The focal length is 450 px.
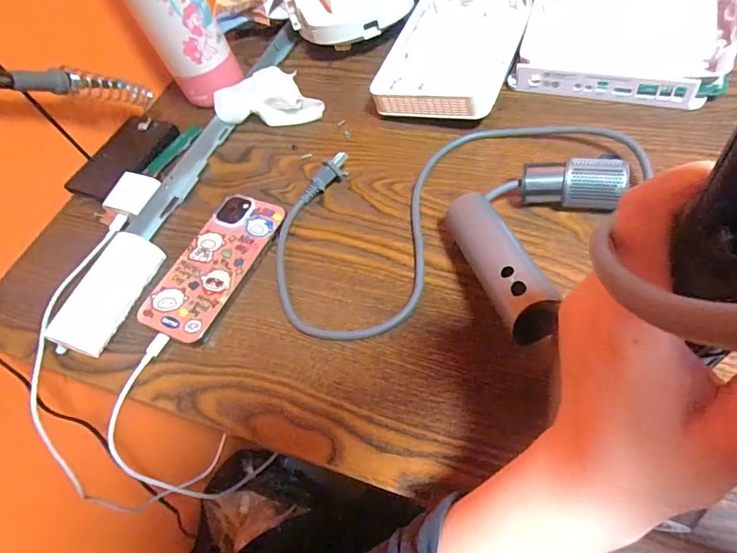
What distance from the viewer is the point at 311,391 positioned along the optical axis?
0.330 metres

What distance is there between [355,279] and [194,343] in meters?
0.137

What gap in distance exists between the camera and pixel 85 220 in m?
0.455

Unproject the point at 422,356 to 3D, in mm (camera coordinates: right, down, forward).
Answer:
(39, 57, 325)

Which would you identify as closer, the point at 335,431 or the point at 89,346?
the point at 335,431

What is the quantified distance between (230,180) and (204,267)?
0.361 ft

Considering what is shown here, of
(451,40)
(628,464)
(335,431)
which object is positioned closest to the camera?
(628,464)

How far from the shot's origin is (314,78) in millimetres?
520

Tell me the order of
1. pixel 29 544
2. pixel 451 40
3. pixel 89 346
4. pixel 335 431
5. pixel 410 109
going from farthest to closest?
pixel 29 544 > pixel 451 40 > pixel 410 109 > pixel 89 346 > pixel 335 431

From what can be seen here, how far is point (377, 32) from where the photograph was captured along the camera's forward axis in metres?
0.499

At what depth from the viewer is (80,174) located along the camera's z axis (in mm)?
475

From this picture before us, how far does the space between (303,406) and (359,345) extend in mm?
59

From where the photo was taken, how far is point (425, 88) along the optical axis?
45.3 cm

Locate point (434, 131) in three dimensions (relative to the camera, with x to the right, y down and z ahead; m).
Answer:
(0.066, -0.143, 0.442)

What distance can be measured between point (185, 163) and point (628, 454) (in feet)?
1.494

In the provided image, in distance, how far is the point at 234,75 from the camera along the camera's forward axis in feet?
1.706

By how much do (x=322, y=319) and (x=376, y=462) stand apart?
0.378 ft

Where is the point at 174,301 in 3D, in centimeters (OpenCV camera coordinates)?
(-15.8, 2.1, 38.2)

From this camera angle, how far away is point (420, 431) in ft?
0.980

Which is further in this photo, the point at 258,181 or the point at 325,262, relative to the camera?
the point at 258,181

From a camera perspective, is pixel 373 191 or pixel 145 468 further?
pixel 145 468

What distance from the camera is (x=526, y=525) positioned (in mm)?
180

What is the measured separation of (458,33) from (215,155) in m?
0.287
